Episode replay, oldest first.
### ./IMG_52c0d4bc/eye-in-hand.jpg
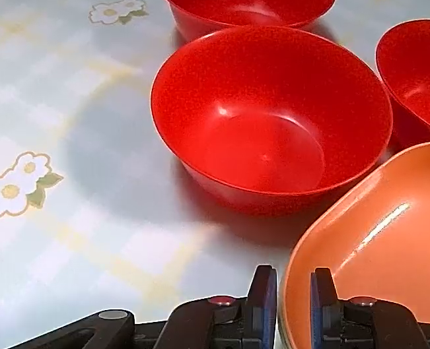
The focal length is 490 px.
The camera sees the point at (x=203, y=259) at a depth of 9 in.
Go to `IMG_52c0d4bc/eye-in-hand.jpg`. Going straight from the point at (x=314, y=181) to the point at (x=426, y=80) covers 5 in.
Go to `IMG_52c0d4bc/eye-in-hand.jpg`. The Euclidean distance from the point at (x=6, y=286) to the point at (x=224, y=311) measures 6 in.
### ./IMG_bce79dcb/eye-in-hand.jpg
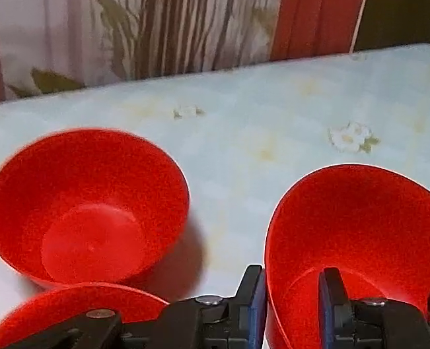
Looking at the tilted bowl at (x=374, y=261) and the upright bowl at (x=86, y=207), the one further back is the upright bowl.
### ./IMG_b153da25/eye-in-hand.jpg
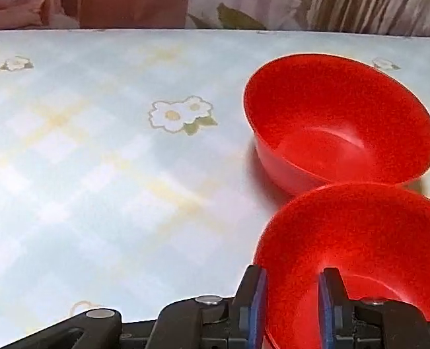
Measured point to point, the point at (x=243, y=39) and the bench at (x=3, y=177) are 9 in apart.
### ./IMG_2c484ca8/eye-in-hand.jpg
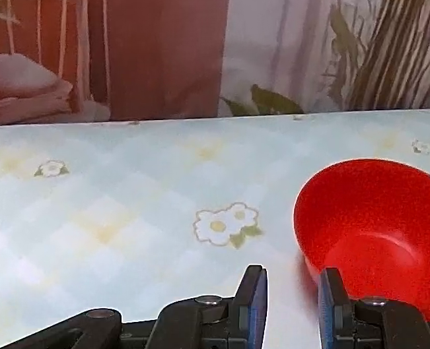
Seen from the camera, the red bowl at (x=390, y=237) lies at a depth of 13 in.
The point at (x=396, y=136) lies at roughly 17 in from the camera.
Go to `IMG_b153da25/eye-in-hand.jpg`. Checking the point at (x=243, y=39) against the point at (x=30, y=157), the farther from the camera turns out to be the point at (x=243, y=39).
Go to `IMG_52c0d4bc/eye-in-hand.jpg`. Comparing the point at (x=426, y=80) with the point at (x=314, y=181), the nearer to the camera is the point at (x=314, y=181).
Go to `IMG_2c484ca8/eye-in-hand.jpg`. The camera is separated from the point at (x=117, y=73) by 19 in.
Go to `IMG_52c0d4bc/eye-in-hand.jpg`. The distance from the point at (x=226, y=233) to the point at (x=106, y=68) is 6 in.
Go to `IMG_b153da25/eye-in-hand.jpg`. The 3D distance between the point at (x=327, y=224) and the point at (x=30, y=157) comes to 7 in.
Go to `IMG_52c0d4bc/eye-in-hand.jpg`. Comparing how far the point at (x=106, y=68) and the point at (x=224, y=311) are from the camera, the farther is the point at (x=106, y=68).
